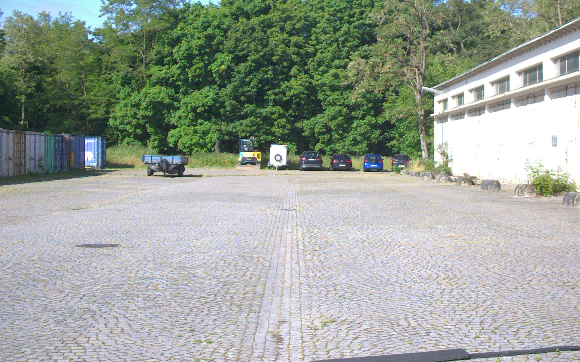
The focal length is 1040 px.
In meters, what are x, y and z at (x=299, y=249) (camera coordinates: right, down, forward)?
(0.18, 1.15, 16.67)

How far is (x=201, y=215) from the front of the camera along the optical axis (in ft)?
82.3

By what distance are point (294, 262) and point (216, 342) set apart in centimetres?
629

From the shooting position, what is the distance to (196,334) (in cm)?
878

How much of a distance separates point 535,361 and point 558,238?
33.4 ft

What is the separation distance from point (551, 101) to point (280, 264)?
27486mm

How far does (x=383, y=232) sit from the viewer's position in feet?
64.0

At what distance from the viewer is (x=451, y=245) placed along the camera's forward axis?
16.2 m

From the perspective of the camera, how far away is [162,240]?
1768 centimetres

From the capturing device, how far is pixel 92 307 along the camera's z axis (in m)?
10.1

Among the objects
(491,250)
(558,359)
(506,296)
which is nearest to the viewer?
(558,359)

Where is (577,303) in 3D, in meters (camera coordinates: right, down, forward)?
(2.84, 1.23, 10.15)

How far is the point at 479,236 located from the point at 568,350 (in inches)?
394

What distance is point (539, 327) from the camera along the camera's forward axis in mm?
8903

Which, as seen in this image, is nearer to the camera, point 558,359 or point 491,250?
point 558,359

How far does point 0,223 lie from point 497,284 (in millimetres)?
13736

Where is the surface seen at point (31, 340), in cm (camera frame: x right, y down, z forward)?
(-205, 129, 827)

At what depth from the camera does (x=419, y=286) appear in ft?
38.4

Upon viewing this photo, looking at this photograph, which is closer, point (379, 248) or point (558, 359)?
point (558, 359)

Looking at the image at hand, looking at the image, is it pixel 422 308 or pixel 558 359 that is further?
pixel 422 308

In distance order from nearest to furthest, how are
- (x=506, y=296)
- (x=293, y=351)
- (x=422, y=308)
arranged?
1. (x=293, y=351)
2. (x=422, y=308)
3. (x=506, y=296)

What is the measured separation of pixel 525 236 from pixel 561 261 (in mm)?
3964

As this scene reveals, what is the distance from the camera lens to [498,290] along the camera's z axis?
11.1 m
